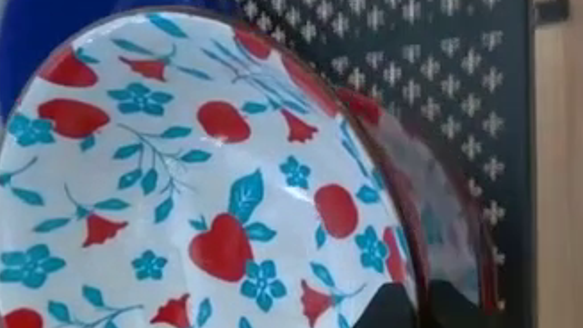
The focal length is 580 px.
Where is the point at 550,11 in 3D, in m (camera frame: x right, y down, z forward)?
(0.152, -0.090, 0.329)

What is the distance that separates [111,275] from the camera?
166 mm

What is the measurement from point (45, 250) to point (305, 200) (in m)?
0.07

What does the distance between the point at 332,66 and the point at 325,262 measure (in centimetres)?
12.0

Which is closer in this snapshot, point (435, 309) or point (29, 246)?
point (435, 309)

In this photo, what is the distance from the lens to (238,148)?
15.5 cm

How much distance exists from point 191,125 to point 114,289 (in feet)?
0.17

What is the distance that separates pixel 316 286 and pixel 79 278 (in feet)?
0.21

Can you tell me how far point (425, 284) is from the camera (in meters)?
0.10

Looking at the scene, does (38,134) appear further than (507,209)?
No

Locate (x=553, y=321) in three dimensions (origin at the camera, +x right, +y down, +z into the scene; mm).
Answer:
(147, 88, 301)

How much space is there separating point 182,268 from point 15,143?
5.3cm

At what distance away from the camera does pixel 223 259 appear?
163 millimetres

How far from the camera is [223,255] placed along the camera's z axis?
0.16 metres

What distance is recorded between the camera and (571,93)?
31.6 cm

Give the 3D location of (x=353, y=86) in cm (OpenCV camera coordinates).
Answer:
(2.6, -3.1, 23.9)

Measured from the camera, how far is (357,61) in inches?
9.45

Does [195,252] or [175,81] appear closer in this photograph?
[175,81]

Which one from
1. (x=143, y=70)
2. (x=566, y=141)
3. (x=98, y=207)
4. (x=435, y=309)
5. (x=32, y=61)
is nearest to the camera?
(x=435, y=309)

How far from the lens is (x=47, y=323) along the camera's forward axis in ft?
0.52

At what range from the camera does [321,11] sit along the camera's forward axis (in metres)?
0.25

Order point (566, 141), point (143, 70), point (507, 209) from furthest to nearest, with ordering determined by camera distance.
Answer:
point (566, 141) > point (507, 209) > point (143, 70)
